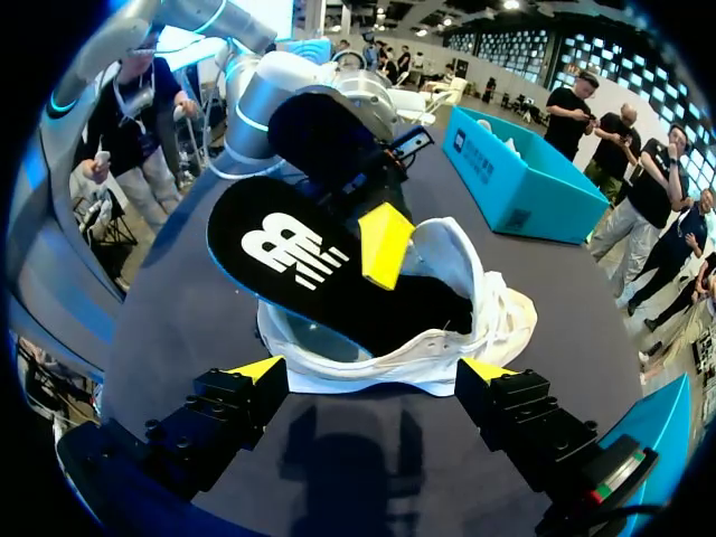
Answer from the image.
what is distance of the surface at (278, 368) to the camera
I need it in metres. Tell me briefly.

0.095 m, roughly.

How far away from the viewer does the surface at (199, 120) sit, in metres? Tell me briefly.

About 1.644 m.

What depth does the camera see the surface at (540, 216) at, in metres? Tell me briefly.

About 0.343 m from the camera.

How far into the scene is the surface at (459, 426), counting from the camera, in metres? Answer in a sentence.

Its depth is about 0.195 m.

